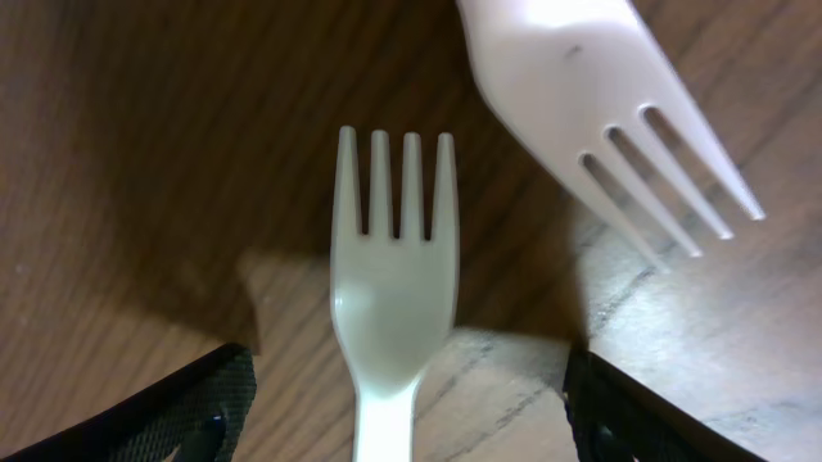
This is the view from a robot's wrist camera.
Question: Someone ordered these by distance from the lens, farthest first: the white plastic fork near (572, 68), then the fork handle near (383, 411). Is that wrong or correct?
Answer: Wrong

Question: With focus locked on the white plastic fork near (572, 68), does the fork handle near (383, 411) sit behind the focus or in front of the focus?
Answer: Behind the focus

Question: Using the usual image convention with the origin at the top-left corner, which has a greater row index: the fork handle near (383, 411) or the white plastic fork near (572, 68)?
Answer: The fork handle

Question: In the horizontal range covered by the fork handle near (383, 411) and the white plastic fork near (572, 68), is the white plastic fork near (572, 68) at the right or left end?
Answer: Right

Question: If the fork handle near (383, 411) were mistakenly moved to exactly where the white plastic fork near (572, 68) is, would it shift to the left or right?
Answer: Right

